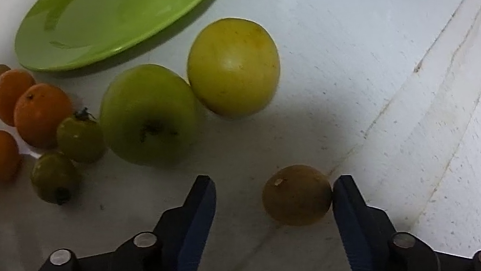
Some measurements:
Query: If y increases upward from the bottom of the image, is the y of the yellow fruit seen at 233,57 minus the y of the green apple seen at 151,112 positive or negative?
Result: positive
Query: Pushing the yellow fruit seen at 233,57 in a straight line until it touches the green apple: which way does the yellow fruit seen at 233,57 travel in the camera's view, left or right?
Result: left
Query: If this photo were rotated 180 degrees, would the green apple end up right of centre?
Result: yes
